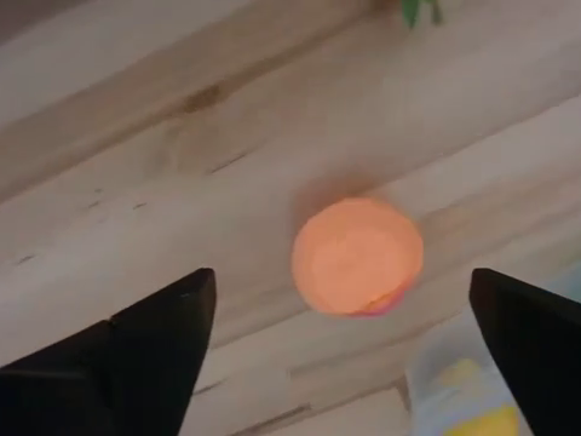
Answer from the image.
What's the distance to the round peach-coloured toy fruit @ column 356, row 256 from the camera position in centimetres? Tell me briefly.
Estimated at 14.6 centimeters.
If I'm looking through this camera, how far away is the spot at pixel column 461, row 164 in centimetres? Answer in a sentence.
That's 17.7 centimeters.
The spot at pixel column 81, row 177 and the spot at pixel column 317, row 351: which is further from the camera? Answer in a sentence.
That would be the spot at pixel column 317, row 351.
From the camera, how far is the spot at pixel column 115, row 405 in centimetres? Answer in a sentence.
The spot at pixel column 115, row 405 sits about 6.3 centimeters away.
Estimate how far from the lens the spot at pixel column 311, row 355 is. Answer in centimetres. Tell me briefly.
Roughly 21.4 centimeters from the viewpoint.
